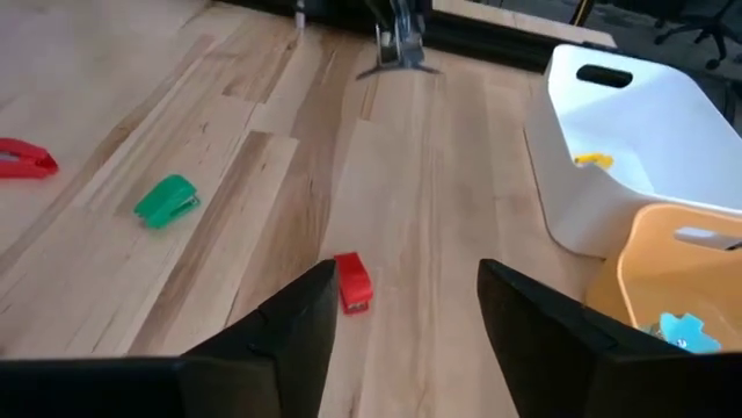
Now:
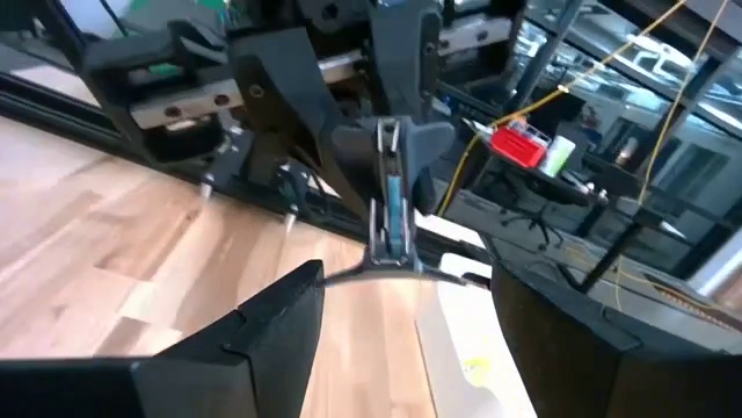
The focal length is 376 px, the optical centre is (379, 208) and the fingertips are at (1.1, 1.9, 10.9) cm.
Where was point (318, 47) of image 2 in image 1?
out of view
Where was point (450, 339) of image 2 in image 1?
[559, 131]
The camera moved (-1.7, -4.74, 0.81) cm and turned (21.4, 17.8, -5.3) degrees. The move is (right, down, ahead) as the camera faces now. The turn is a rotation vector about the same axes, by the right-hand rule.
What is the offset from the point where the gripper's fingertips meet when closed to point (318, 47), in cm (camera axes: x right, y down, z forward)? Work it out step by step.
Same point in image 1: out of view, so can't triangulate
Depth by eye ≈ 15.6 cm
Right of the camera = (x - centre x) × depth / focal length = (318 - 379) × 15.6 / 376 = -2.5 cm
Down from the camera = (y - centre y) × depth / focal length = (47 - 208) × 15.6 / 376 = -6.7 cm
Offset = (right, down, depth) - fingertips = (-2.5, -6.7, 15.6) - (1.1, 1.9, 10.9) = (-3.6, -8.6, 4.7) cm
Between the fingers? no
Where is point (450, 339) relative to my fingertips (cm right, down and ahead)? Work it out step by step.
Same point in image 1: (559, 131)
Lens distortion: small
Without the rotation = (559, 131) rotated by (-21.4, -17.8, 5.3) degrees = (429, 285)
Disparity in y = 285 - 339 = -54 px
Pixels from centre = 285 - 208 = 77 px
Depth = (focal length × move down - pixels from centre × move ahead) / disparity = (376 × (-4.74) - 77 × 0.81) / (-54) = (-1782.24 - 62.37) / (-54) = -1844.61 / (-54) = 34.2 cm
Right of the camera = (x - centre x) × depth / focal length = (450 - 379) × 34.2 / 376 = 6.5 cm
Down from the camera = (y - centre y) × depth / focal length = (339 - 208) × 34.2 / 376 = 11.9 cm
Offset = (right, down, depth) - fingertips = (6.5, 11.9, 34.2) - (1.1, 1.9, 10.9) = (5.4, 10.0, 23.3) cm
Between the fingers? no
